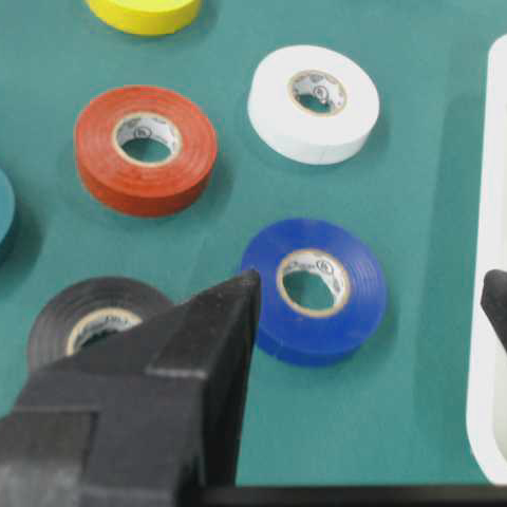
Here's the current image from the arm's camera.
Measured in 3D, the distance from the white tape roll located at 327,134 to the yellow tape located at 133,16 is 140 millimetres.
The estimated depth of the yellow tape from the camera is 415 millimetres.
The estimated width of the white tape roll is 74 millimetres.
